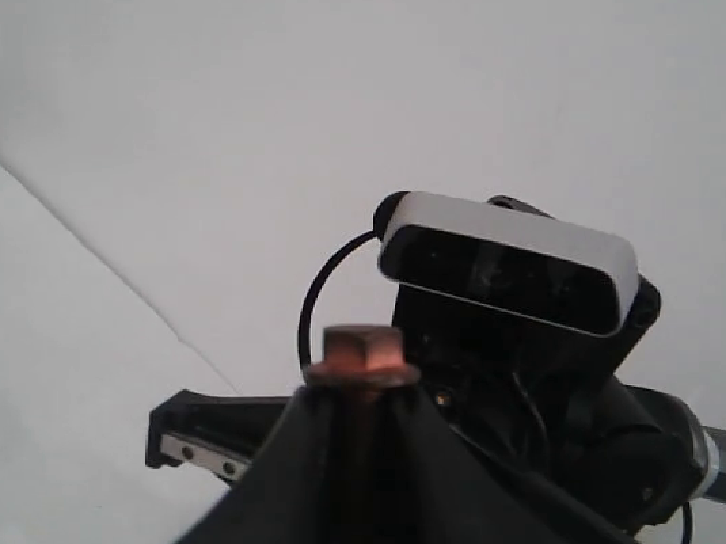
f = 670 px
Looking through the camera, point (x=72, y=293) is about 66.3 cm away.
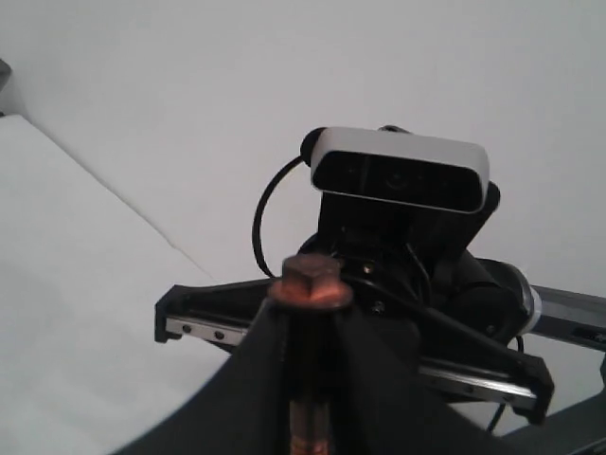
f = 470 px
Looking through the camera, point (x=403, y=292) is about 18.1 cm away.
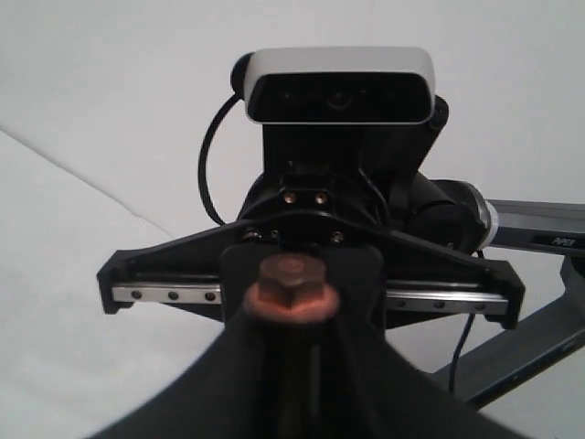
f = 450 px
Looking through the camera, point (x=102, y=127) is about 66.5 cm away.
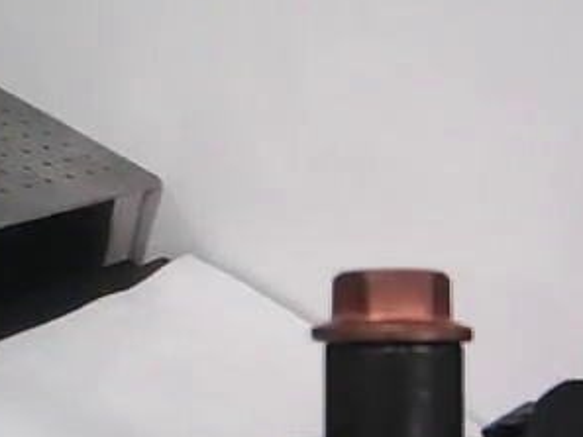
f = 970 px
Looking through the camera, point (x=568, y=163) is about 67.6 cm away.
